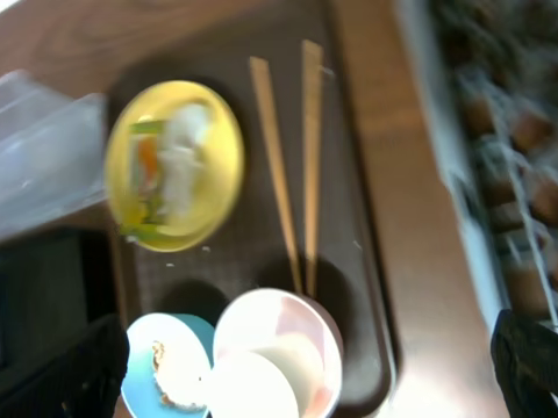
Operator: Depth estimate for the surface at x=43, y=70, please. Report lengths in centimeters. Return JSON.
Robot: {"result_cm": 55.8}
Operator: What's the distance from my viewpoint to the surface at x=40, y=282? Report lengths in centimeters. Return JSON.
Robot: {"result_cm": 53.4}
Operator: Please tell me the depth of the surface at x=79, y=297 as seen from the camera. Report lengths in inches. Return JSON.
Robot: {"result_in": 19.5}
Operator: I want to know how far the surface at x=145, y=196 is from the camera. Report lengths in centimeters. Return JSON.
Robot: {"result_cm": 43.9}
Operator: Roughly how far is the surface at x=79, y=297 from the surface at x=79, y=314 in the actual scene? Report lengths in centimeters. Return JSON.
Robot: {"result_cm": 2.0}
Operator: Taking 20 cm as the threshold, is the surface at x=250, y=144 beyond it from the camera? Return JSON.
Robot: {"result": true}
